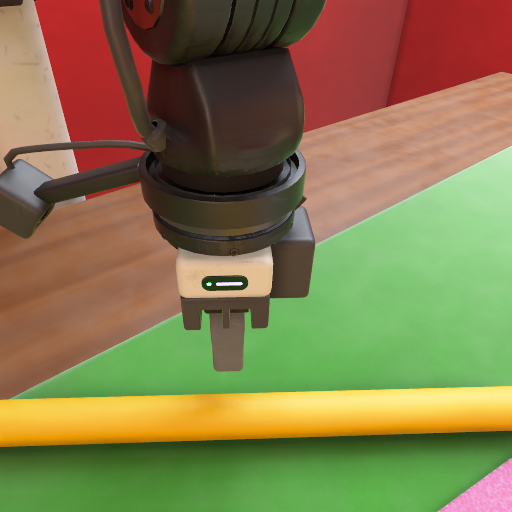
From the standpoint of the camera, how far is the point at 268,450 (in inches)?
10.50

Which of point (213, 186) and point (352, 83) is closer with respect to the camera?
point (213, 186)

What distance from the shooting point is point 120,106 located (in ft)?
5.38

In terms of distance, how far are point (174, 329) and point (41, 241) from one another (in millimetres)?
230

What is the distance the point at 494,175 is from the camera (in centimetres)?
57.9

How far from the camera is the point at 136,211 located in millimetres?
527

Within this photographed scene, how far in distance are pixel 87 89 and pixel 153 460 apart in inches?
61.73

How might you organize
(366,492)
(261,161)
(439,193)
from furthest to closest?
(439,193) > (366,492) > (261,161)

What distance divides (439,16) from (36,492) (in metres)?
2.72

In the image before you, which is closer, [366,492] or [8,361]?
[366,492]

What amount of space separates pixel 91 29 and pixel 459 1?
1849mm

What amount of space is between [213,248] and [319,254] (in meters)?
0.28

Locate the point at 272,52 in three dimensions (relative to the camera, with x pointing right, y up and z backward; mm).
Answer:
(6, 71, -146)

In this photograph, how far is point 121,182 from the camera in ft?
0.59

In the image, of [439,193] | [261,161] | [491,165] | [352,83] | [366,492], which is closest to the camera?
[261,161]

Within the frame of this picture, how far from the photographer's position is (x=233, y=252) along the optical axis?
0.550 feet

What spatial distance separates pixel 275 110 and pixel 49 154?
46.1 centimetres

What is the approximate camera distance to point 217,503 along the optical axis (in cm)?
24.1

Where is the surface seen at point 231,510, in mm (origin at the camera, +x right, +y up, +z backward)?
(-14, -144, -239)

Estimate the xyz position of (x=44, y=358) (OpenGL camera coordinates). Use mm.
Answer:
(-174, -84, -346)

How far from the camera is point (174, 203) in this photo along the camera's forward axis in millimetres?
155

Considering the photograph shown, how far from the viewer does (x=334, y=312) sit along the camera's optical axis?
1.195 feet

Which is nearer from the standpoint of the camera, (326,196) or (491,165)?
(326,196)
